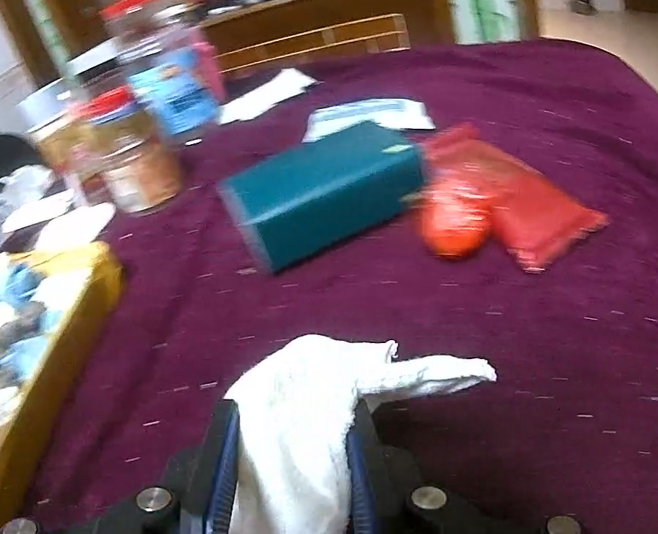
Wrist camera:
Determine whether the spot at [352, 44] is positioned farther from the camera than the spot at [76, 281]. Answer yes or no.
yes
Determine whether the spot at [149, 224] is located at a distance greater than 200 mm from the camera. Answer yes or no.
yes
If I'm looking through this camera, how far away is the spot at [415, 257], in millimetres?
314
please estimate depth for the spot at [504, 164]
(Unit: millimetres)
339
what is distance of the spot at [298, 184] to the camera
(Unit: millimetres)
323
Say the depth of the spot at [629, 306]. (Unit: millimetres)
234
